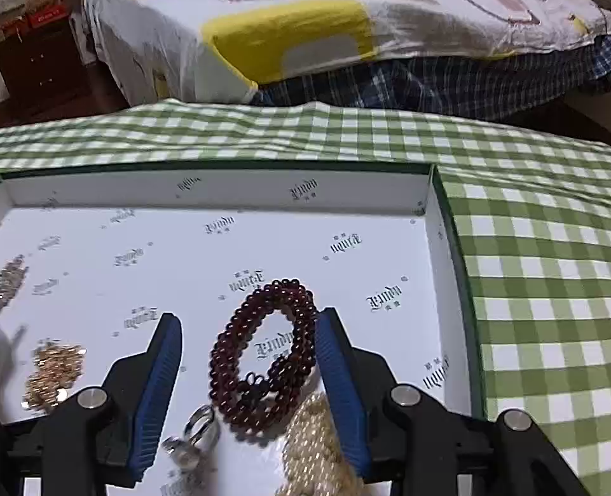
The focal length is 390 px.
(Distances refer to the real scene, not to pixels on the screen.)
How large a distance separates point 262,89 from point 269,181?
0.772 ft

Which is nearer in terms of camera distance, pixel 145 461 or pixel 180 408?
pixel 145 461

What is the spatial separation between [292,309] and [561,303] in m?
0.15

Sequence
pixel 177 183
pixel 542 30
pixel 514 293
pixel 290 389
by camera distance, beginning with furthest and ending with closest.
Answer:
1. pixel 542 30
2. pixel 177 183
3. pixel 514 293
4. pixel 290 389

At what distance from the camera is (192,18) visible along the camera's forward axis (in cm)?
39.9

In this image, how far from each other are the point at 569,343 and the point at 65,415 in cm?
21.7

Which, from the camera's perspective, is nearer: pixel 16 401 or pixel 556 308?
pixel 16 401

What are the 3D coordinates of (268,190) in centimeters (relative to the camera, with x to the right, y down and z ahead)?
(-2.2, -3.5, 23.4)

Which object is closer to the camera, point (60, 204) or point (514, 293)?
point (514, 293)

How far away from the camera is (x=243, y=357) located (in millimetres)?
173

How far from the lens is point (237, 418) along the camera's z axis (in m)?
0.14

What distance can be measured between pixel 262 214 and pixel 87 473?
19.7 centimetres

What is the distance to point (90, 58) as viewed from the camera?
1890mm

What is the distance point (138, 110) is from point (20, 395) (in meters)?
0.32

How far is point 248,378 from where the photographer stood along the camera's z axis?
15.2 centimetres

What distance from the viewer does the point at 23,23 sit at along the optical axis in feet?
4.45

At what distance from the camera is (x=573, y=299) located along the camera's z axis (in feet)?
0.61

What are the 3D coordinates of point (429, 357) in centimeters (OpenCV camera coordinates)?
(5.8, 5.0, 16.9)

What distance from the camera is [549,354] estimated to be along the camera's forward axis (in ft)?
0.54

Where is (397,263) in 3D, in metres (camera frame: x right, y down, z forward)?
(0.050, 0.008, 0.208)

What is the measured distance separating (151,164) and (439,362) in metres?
0.20

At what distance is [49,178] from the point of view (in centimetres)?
24.3

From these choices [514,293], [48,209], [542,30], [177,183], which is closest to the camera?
[514,293]
